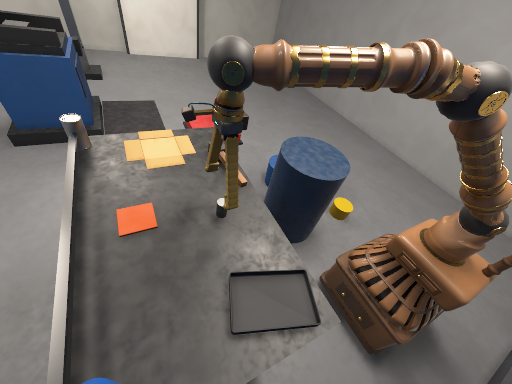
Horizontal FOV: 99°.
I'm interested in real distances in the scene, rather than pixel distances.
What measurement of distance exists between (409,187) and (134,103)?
11.876ft

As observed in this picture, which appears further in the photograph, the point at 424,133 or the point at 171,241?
the point at 424,133

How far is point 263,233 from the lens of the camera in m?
0.713

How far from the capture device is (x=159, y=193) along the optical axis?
74.9 cm

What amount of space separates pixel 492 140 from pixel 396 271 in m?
0.841

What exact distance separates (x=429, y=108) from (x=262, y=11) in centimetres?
396.4

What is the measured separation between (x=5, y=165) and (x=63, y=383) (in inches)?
91.49

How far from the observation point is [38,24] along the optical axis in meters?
1.892

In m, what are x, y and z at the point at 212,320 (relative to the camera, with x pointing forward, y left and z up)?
(0.512, 0.102, -0.300)

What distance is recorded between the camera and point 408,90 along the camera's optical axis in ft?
1.488

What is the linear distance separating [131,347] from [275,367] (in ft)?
3.422

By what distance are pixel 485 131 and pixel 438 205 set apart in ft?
8.388

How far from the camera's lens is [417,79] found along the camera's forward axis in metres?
0.428

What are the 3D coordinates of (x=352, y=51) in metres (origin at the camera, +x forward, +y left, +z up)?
(0.407, -0.179, 0.261)

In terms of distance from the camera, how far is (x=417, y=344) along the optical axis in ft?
4.650

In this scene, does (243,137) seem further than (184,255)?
Yes

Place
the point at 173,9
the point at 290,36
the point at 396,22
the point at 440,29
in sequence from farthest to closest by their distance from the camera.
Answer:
the point at 290,36
the point at 173,9
the point at 396,22
the point at 440,29

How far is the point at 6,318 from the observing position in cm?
112.7

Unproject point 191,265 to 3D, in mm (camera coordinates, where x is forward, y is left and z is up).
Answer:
(594, 175, -199)

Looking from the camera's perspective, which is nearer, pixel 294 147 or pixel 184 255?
pixel 184 255

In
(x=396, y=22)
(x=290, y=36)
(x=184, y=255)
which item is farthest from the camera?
(x=290, y=36)

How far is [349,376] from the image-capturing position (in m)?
1.228

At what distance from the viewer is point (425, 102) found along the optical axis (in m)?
2.791
